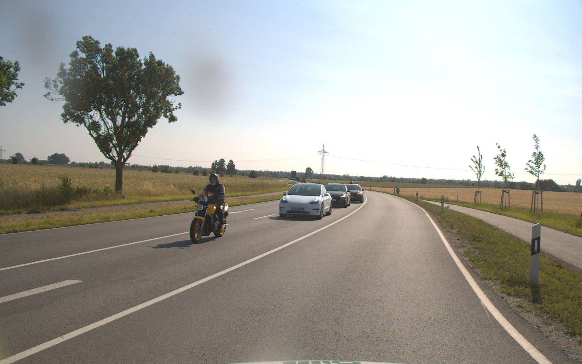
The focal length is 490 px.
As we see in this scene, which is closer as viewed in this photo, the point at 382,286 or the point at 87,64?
the point at 382,286

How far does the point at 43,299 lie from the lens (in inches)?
234

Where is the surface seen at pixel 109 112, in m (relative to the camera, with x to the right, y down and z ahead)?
(-11.88, -4.04, 31.29)

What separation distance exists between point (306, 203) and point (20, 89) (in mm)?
13938

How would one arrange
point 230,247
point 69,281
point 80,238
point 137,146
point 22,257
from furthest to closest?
point 137,146
point 80,238
point 230,247
point 22,257
point 69,281

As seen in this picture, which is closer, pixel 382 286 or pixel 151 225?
pixel 382 286

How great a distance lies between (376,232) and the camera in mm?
15445

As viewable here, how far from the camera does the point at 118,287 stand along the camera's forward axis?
6827 millimetres

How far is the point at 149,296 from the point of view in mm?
6259

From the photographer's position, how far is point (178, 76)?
34592 millimetres

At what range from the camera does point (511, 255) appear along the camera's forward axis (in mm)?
11376

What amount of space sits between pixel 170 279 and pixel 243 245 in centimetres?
415

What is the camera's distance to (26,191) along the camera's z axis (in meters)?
27.6

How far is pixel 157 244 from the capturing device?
11.2 metres

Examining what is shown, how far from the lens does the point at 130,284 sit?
698 centimetres

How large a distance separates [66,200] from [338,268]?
2342 cm

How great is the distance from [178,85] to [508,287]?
29689 mm

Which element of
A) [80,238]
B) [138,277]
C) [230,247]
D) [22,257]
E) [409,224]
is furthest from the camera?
[409,224]

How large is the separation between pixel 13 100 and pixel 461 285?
63.1 ft

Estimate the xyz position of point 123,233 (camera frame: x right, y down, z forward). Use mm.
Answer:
(-4788, 1440, 13579)

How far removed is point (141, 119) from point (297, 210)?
1657cm

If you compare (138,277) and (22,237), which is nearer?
(138,277)

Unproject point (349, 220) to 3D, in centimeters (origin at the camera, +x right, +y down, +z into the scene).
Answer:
(218, 162, 1981)
